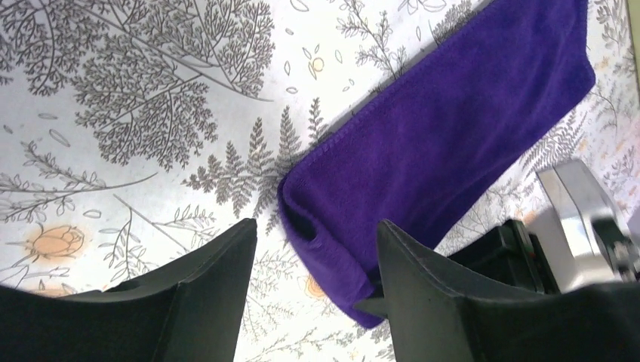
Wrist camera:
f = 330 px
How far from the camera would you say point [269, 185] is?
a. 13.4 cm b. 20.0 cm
b
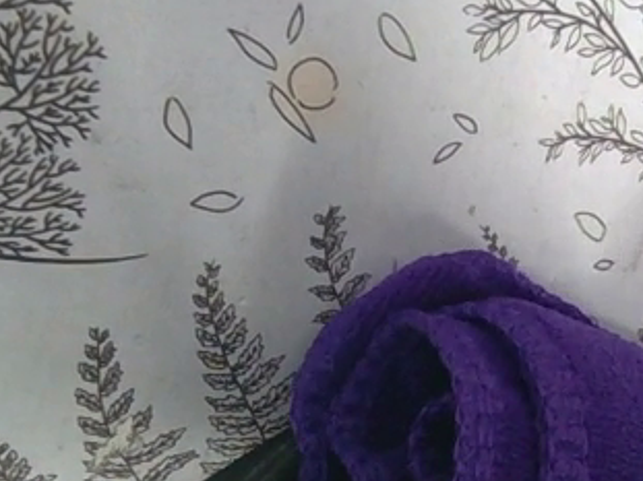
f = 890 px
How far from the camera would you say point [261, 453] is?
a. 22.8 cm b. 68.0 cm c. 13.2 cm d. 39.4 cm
c
